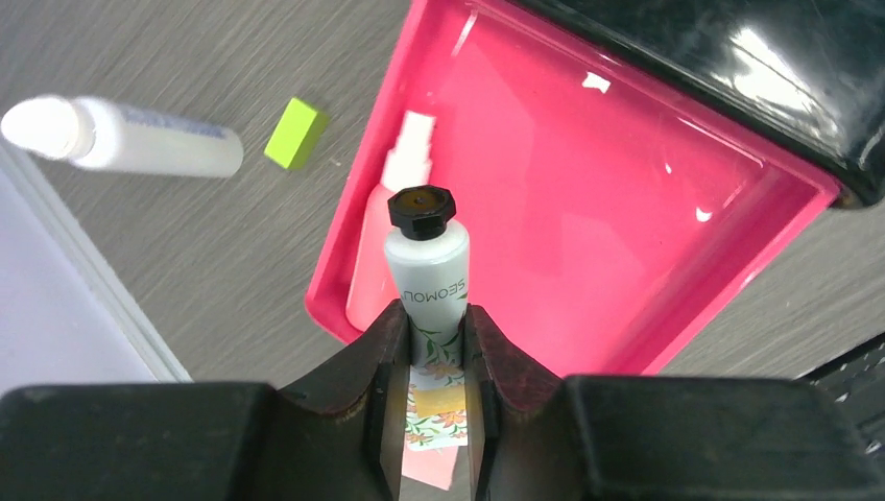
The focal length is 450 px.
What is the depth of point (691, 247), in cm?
20.1
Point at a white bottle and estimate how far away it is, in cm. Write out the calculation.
Location: (102, 135)
Opposite edges: (114, 171), (129, 107)
Span in pixels = √((129 − 114)² + (171 − 107)²) = 66 px
Real span ≈ 4.1 cm
Depth = focal length × real span / span in pixels = 450 × 4.1 / 66 = 28.0 cm
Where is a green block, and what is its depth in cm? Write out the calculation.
Location: (303, 124)
Opposite edges: (280, 165), (311, 107)
Span in pixels = √((311 − 280)² + (165 − 107)²) = 66 px
Real span ≈ 5.1 cm
Depth = focal length × real span / span in pixels = 450 × 5.1 / 66 = 34.8 cm
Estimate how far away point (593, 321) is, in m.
0.228
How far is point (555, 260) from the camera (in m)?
0.225
